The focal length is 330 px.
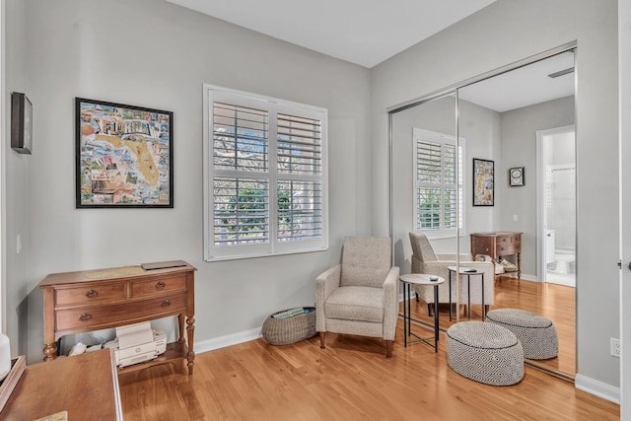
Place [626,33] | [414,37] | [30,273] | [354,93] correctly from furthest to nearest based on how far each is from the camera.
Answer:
1. [354,93]
2. [414,37]
3. [30,273]
4. [626,33]

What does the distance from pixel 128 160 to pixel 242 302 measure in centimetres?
153

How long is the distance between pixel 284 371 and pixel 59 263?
5.79 ft

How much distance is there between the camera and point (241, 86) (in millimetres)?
3002

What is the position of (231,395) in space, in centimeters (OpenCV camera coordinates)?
(-56, 123, 216)

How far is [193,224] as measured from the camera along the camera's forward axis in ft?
9.05

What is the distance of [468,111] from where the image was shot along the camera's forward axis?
2955mm

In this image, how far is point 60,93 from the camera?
7.36ft

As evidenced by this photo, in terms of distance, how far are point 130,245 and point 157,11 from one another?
1862 mm

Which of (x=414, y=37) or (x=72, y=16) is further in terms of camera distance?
(x=414, y=37)

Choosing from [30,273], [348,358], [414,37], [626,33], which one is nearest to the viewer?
[626,33]

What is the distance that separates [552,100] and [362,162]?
6.21 ft

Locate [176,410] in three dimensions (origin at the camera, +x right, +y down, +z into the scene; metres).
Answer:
(-0.85, 1.23, 2.00)

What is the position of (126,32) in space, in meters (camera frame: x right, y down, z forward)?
(-1.44, -1.36, 2.47)

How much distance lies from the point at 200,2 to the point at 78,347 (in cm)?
272

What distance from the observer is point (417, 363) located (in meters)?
2.58

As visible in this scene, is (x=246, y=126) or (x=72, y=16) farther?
(x=246, y=126)

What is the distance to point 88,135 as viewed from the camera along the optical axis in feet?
7.62

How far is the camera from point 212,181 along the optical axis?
2822mm

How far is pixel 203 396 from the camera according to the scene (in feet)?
7.05

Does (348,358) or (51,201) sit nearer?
(51,201)

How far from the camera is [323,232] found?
3.53m

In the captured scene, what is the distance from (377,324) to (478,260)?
112cm
